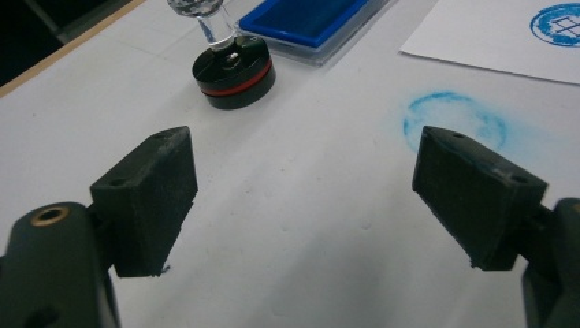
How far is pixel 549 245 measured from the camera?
0.203 ft

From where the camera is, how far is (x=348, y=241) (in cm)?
12.8

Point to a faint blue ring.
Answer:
(456, 122)

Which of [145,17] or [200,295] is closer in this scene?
[200,295]

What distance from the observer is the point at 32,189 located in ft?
0.67

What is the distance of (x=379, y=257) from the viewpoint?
12.1 cm

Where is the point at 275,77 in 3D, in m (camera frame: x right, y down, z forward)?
(-0.010, -0.061, 0.206)

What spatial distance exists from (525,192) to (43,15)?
5.751 feet

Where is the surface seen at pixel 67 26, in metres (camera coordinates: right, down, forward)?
(-1.012, -0.627, 1.339)

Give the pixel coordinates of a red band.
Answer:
(240,88)

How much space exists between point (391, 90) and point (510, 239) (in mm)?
118

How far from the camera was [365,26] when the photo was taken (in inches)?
8.54

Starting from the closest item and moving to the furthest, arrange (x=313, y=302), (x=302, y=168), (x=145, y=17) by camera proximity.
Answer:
(x=313, y=302)
(x=302, y=168)
(x=145, y=17)

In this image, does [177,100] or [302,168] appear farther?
[177,100]

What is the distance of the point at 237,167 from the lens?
0.17 m

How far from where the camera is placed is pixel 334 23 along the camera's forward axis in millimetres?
202

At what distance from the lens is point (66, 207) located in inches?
2.66

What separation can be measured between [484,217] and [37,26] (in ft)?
5.74

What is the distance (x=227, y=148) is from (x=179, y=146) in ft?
0.28
